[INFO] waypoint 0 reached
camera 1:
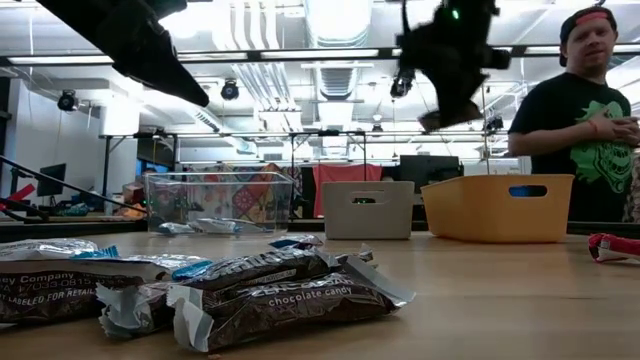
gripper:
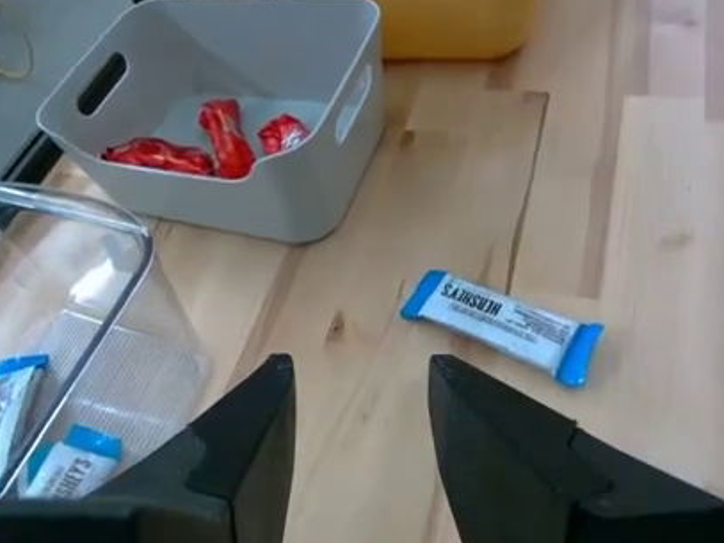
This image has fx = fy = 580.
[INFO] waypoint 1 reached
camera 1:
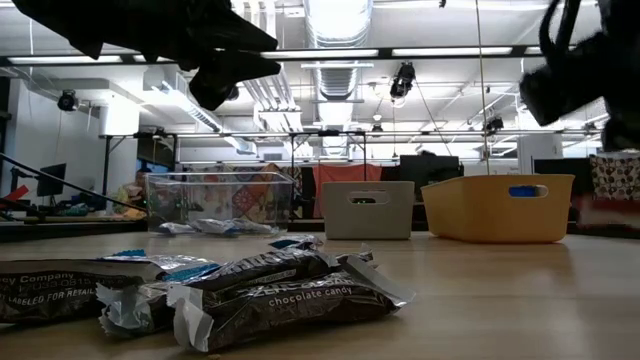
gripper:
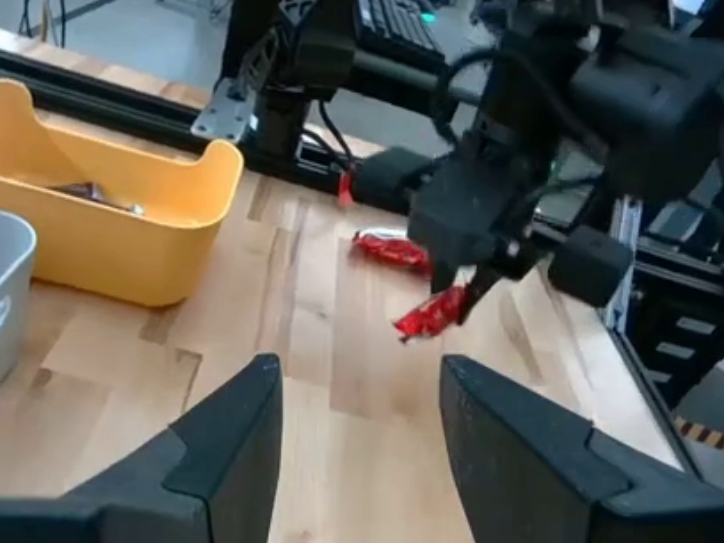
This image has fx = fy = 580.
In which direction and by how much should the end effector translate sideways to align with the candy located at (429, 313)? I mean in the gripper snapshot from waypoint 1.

76 mm to the right

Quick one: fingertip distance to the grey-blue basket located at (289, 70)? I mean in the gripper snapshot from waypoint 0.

roughly 343 mm

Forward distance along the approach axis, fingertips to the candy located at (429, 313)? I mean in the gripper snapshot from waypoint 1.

roughly 293 mm

